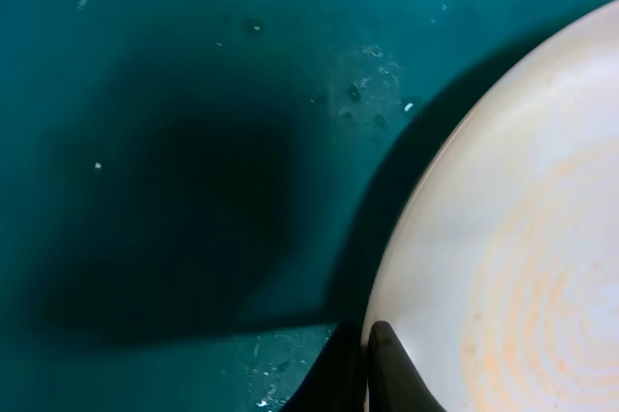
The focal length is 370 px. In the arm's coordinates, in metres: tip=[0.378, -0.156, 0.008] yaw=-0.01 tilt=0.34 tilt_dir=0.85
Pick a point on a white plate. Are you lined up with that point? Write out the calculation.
White plate: at (531, 298)
Where the gripper would land: (355, 325)
Gap right in the image ≈ 0.052 m
Gap up in the image ≈ 0.005 m
Image right, in the arm's axes = (cos(yaw), sin(yaw)) = (cos(-0.01), sin(-0.01)) = (1.000, -0.010)
Image up, in the arm's axes = (-sin(yaw), cos(yaw)) = (0.010, 1.000)
Move = gap right × image right + gap up × image up = 0.052 × (1.000, -0.010) + 0.005 × (0.010, 1.000) = (0.052, 0.004) m
Target = tip + move = (0.378, -0.156) + (0.052, 0.004) = (0.430, -0.152) m
Distance to move = √(0.052² + 0.004²) = 0.052 m
Lined up (within 0.02 m)? 0.052 ≥ 0.02, so no
